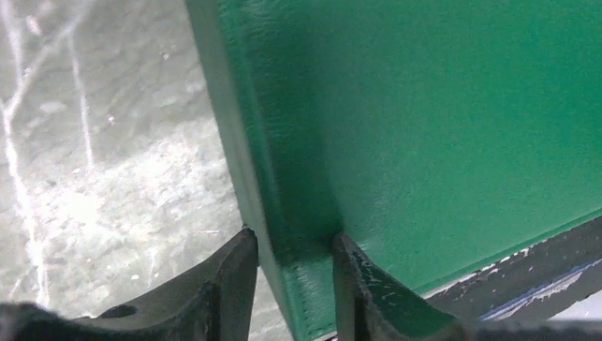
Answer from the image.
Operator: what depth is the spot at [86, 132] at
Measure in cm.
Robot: Looks like 18.3 centimeters.
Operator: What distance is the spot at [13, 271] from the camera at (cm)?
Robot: The spot at [13, 271] sits about 19.7 centimeters away.
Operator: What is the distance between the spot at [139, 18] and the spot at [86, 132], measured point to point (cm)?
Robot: About 5.6 centimeters apart.
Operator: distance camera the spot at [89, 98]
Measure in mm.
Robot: The spot at [89, 98] sits about 178 millimeters away.
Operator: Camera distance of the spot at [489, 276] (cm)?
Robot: I'd estimate 33.8 centimeters.
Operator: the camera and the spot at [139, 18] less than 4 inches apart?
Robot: No.
